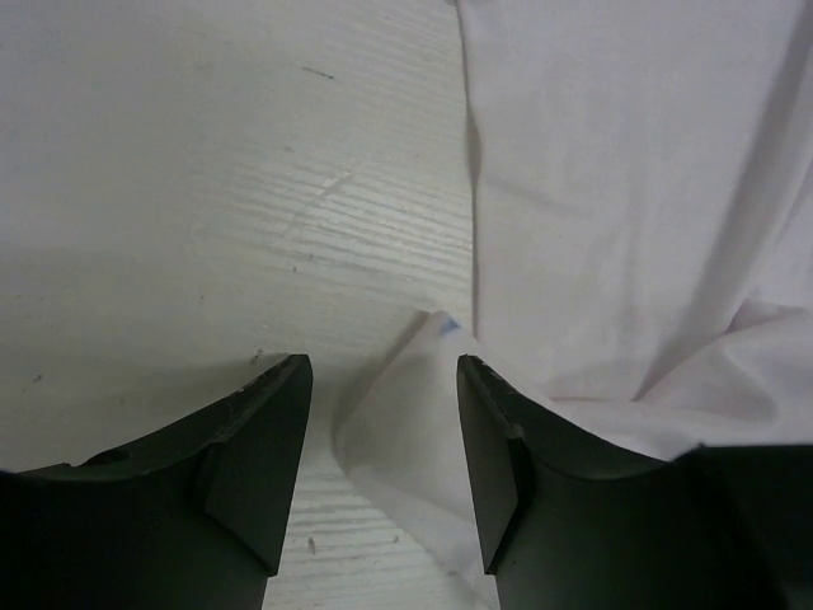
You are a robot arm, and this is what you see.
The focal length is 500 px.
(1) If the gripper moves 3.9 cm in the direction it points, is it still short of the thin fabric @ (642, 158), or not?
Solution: Yes
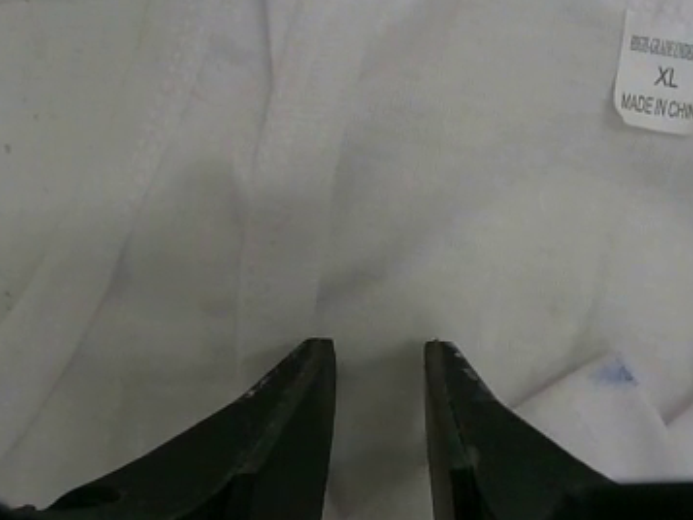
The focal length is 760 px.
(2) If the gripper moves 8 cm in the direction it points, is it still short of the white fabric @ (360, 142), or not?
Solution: No
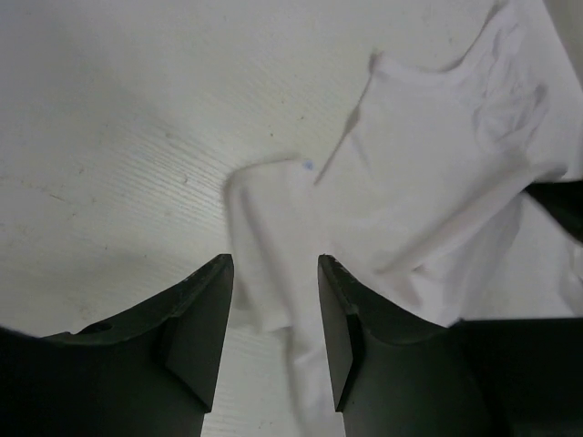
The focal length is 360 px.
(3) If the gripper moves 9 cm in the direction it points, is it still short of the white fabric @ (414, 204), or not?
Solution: Yes
